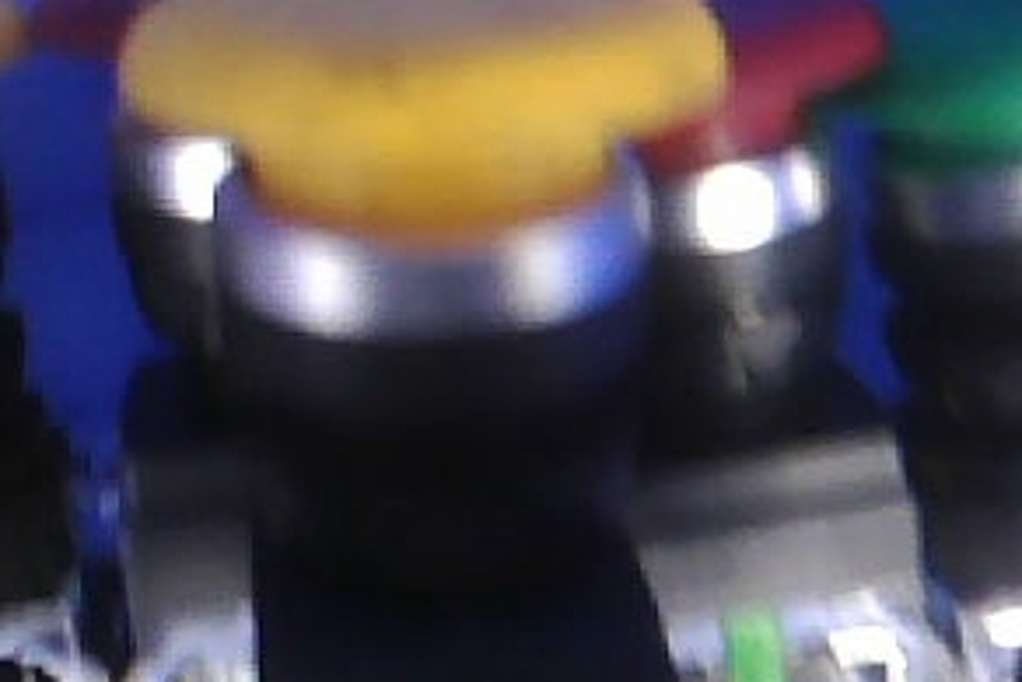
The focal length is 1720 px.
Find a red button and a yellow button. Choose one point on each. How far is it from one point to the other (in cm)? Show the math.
Red button: pixel (810, 40), depth ~ 13.6 cm
Yellow button: pixel (421, 92), depth ~ 10.9 cm
Gap in the image plane ~ 3.0 cm
Depth gap = 13.6 - 10.9 = 2.7 cm
Distance = sqrt(gap in the image plane**2 + depth gap**2) = sqrt(3.0**2 + 2.7**2) = 4.0 cm
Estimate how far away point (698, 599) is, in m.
0.141
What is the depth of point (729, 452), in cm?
14.0
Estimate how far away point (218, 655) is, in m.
0.137
